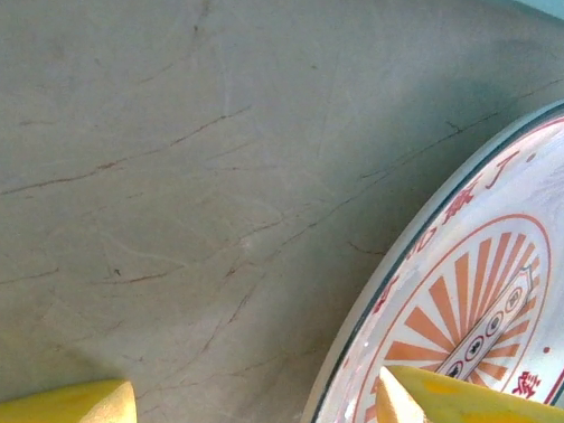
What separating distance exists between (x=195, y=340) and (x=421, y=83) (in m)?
0.079

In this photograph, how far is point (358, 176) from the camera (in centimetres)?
10.6

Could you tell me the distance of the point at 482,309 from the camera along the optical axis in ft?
0.540

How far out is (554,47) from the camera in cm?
14.0

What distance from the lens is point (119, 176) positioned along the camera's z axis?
7.1 cm

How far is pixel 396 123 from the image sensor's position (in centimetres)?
10.8

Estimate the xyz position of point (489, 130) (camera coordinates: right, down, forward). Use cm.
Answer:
(6.1, -2.4, 13.5)

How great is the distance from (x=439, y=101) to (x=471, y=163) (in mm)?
20

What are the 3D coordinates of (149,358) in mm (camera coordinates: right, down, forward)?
(-27, 30, 86)

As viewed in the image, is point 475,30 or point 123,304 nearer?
point 123,304

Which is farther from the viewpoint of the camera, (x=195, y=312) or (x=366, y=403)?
(x=366, y=403)

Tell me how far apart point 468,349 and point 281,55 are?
5.48 inches

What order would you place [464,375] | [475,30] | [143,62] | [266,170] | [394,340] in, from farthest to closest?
[464,375], [394,340], [475,30], [266,170], [143,62]

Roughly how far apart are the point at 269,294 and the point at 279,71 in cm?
4.9

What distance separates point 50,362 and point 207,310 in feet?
0.103

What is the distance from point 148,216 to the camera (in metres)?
0.076

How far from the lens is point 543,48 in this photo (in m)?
0.136

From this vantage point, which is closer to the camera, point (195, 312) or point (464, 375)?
point (195, 312)

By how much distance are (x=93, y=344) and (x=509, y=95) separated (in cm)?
13.0

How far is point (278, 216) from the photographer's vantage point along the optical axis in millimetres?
95

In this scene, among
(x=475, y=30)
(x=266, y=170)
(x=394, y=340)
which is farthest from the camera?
(x=394, y=340)

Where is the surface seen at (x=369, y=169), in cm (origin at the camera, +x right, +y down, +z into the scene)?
(2.1, -1.0, 10.7)

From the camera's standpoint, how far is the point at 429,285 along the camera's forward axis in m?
0.137
